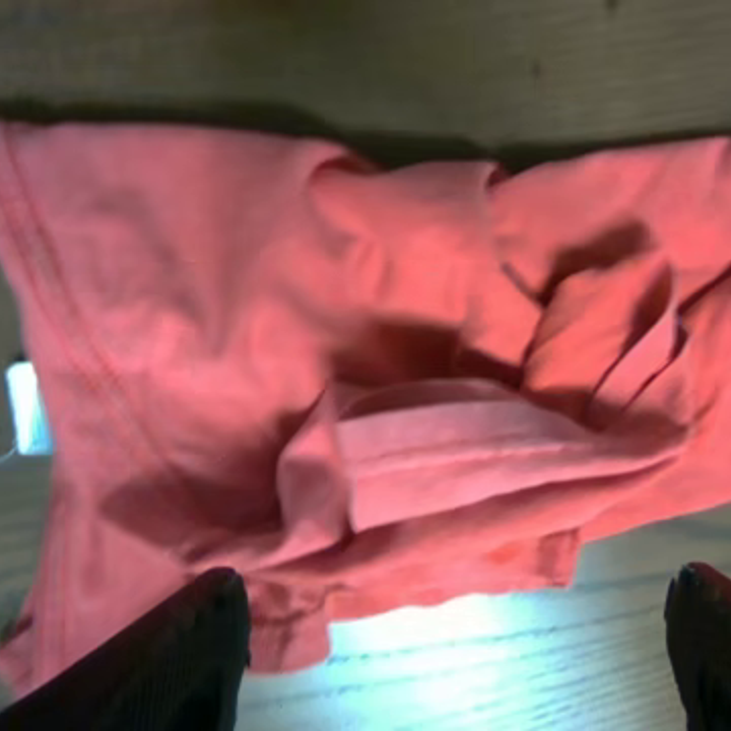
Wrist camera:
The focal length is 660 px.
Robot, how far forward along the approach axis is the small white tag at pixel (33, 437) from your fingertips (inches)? Roughly 4.8 inches
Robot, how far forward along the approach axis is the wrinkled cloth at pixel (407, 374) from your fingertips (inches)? Roughly 5.7 inches
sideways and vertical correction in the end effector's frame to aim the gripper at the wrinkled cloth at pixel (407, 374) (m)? 0.019 meters to the left, 0.037 meters down
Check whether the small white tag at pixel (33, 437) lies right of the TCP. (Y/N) N
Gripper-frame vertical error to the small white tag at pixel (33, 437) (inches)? 2.0 inches down
